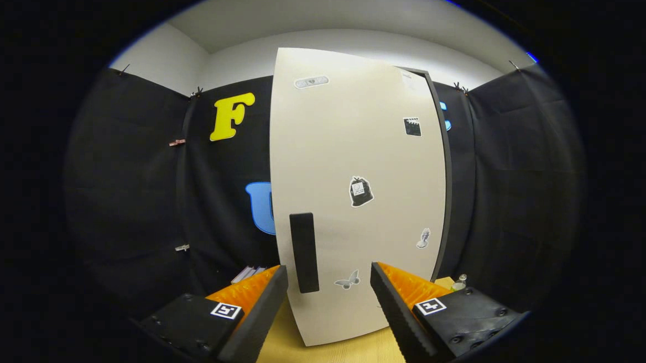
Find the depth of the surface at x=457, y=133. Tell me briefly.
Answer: Approximately 78.2 cm.
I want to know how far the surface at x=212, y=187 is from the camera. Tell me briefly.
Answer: Around 82.7 cm.
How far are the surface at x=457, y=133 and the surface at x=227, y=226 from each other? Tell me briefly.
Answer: approx 137.5 cm
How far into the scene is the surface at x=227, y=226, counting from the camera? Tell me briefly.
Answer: Depth: 80.8 cm.
